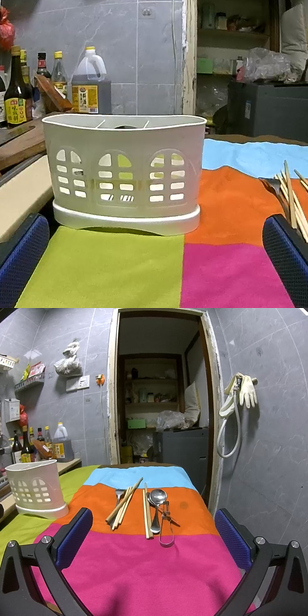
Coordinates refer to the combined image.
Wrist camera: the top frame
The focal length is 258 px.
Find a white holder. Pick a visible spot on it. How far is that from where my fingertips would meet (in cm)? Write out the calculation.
Where the fingertips would meet: pixel (152, 209), depth ~ 13.1 cm
White holder: pixel (125, 171), depth ~ 26.4 cm
Forward = object depth - fingertip depth = 26.4 - 13.1 = 13.3 cm
Right of the fingertips ~ -2.9 cm
Down from the fingertips ~ -0.4 cm
Total distance = sqrt(forward**2 + right**2 + down**2) = sqrt(13.3**2 + (-2.9)**2 + (-0.4)**2) = 13.6 cm
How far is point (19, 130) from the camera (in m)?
0.618
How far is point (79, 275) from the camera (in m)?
0.213
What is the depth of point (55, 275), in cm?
20.9
